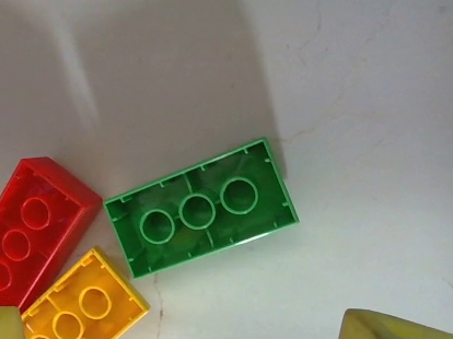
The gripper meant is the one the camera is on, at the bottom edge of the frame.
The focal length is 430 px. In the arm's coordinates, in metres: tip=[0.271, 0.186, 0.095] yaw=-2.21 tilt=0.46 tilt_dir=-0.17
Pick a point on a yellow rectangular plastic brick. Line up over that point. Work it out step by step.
Yellow rectangular plastic brick: pixel (92, 304)
Spot straight below the gripper: (218, 260)
Error right in the image ~ -0.050 m
Error up in the image ~ -0.022 m
Image right, in the arm's axes = (cos(yaw), sin(yaw)) = (cos(-2.21), sin(-2.21)) = (-0.597, -0.803)
Image up, in the arm's axes = (-sin(yaw), cos(yaw)) = (0.803, -0.597)
Move = error right * image right + error up * image up = -0.050 * (-0.597, -0.803) + (-0.022) * (0.803, -0.597) = (0.012, 0.053) m
Goal = tip + move = (0.271, 0.186) + (0.012, 0.053) = (0.283, 0.239) m
Distance to move = sqrt(0.012**2 + 0.053**2) = 0.054 m
Lined up before moving (within 0.02 m)? 0.054 >= 0.02, so no
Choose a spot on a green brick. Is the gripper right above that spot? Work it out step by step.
Green brick: pixel (228, 200)
Spot straight below the gripper: (218, 260)
Error right in the image ~ 0.003 m
Error up in the image ~ 0.021 m
Image right, in the arm's axes = (cos(yaw), sin(yaw)) = (cos(-2.21), sin(-2.21)) = (-0.597, -0.803)
Image up, in the arm's axes = (-sin(yaw), cos(yaw)) = (0.803, -0.597)
Move = error right * image right + error up * image up = 0.003 * (-0.597, -0.803) + 0.021 * (0.803, -0.597) = (0.015, -0.015) m
Goal = tip + move = (0.271, 0.186) + (0.015, -0.015) = (0.286, 0.171) m
Distance to move = sqrt(0.015**2 + (-0.015)**2) = 0.021 m
Lined up (within 0.02 m)? 0.021 >= 0.02, so no
